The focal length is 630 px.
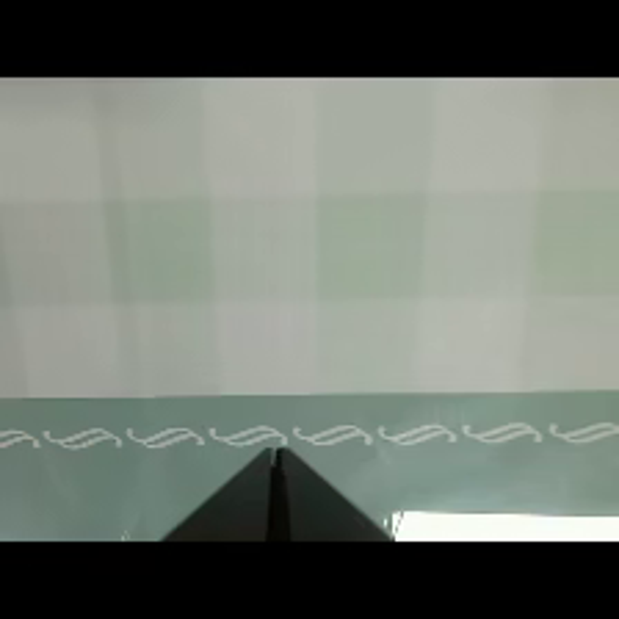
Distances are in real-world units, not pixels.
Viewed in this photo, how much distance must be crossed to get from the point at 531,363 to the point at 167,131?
17.7 centimetres

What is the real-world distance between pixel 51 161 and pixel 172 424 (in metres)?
0.119

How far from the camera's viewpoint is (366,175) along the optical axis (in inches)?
9.58

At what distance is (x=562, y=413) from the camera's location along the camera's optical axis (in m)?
0.277

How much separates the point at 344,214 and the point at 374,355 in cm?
6.2

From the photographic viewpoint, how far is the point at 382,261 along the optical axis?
0.255 m

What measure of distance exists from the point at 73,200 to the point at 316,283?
10.1 centimetres

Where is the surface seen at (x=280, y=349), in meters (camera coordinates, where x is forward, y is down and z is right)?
(0.269, 0.002, 0.005)

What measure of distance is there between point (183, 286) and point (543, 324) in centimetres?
15.0

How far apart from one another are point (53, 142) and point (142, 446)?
0.435 ft

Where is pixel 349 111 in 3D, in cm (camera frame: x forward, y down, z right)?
(23.5, -8.6, 3.0)

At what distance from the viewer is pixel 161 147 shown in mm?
240

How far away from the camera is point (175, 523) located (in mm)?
299

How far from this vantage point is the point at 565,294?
25.9 centimetres

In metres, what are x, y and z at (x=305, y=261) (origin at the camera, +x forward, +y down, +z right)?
(0.256, -0.033, 0.015)

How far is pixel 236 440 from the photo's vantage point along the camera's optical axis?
284 millimetres

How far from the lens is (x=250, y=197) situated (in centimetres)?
24.7

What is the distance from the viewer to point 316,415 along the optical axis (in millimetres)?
279
